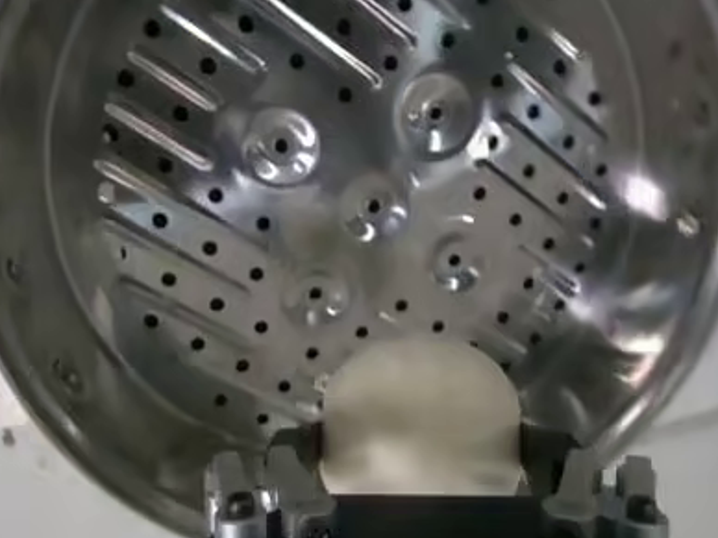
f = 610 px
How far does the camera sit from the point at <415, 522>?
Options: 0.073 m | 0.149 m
0.149 m
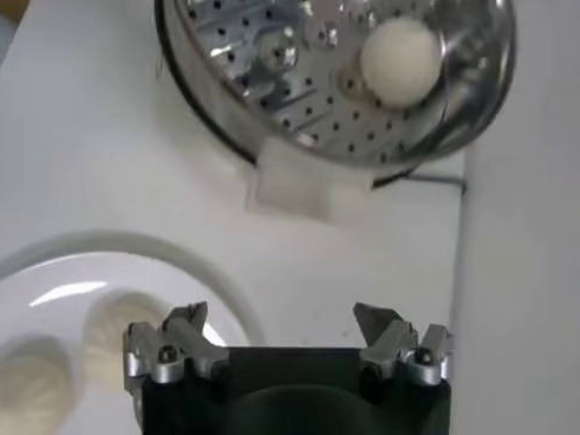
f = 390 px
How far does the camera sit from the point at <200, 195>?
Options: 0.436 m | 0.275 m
0.436 m
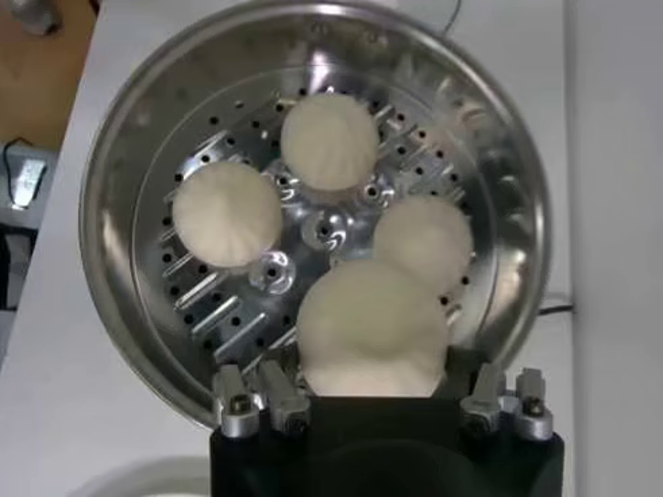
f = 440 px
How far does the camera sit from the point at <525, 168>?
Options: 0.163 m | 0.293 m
0.293 m
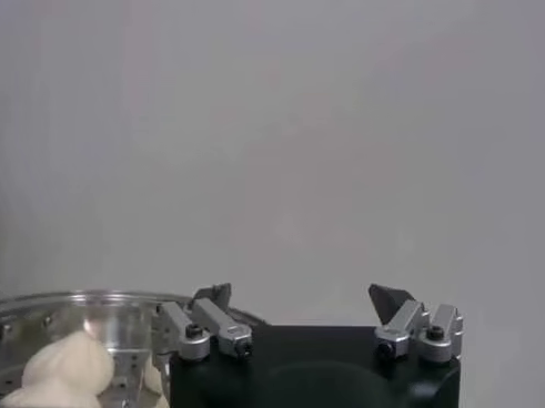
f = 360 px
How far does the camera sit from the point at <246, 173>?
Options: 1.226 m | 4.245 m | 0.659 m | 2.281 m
0.659 m
